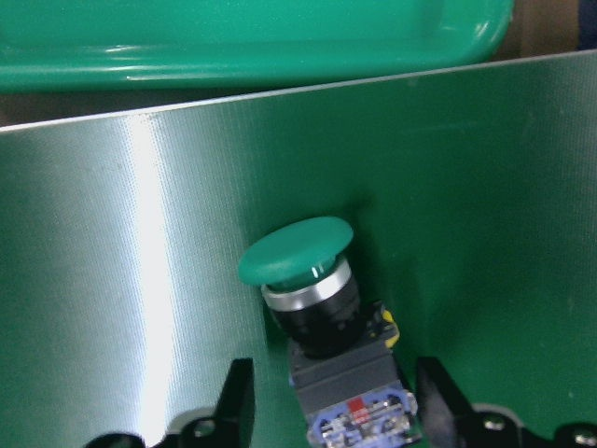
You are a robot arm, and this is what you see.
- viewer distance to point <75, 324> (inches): 6.4
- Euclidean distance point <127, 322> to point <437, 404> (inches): 4.4
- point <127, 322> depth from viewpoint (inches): 6.4
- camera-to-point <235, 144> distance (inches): 5.7
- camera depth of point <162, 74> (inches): 7.2
